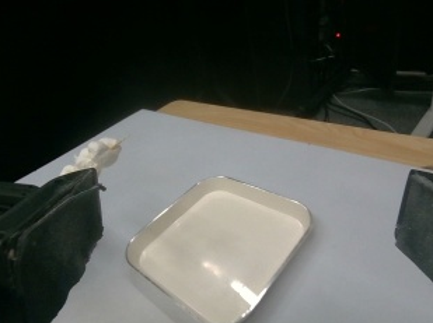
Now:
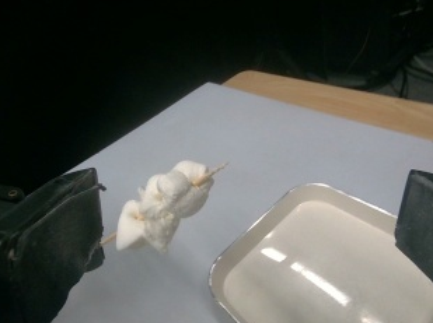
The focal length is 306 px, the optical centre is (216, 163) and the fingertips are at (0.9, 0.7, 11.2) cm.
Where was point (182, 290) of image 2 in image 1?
[105, 258]
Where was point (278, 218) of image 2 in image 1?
[188, 205]
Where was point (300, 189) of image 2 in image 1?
[206, 181]
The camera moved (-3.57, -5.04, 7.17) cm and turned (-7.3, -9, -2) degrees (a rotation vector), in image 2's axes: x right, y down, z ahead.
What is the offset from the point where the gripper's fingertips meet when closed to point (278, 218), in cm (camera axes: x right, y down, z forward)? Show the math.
In image 1: (188, 205)
Lens distortion: small
Corrected for the turn = (188, 205) rotated by (7.3, 9, 2) degrees = (236, 165)
Parallax in y = 165 − 218 = -53 px
Pixels from centre = 165 − 163 = 2 px
Depth = (focal length × move down − pixels from centre × move ahead) / parallax = (306 × (-5.04) − 2 × 7.17) / (-53) = (-1542.24 − 14.34) / (-53) = -1556.58 / (-53) = 29.4 cm
Right of the camera = (x − centre x) × depth / focal length = (278 − 216) × 29.4 / 306 = 6.0 cm
Down from the camera = (y − centre y) × depth / focal length = (218 − 163) × 29.4 / 306 = 5.3 cm
From the fingertips = (right, down, depth) − fingertips = (6.0, 5.3, 29.4) − (0.9, 0.7, 11.2) = (5.1, 4.6, 18.2) cm
Between the fingers? no
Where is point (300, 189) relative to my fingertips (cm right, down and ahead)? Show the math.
In image 1: (206, 181)
Lens distortion: small
Corrected for the turn = (206, 181) rotated by (7.3, 9, 2) degrees = (254, 142)
Parallax in y = 142 − 189 = -47 px
Pixels from centre = 142 − 163 = -21 px
Depth = (focal length × move down − pixels from centre × move ahead) / parallax = (306 × (-5.04) − (-21) × 7.17) / (-47) = (-1542.24 − (-150.57)) / (-47) = -1391.67 / (-47) = 29.6 cm
Right of the camera = (x − centre x) × depth / focal length = (300 − 216) × 29.6 / 306 = 8.1 cm
Down from the camera = (y − centre y) × depth / focal length = (189 − 163) × 29.6 / 306 = 2.5 cm
From the fingertips = (right, down, depth) − fingertips = (8.1, 2.5, 29.6) − (0.9, 0.7, 11.2) = (7.2, 1.8, 18.4) cm
Between the fingers? no
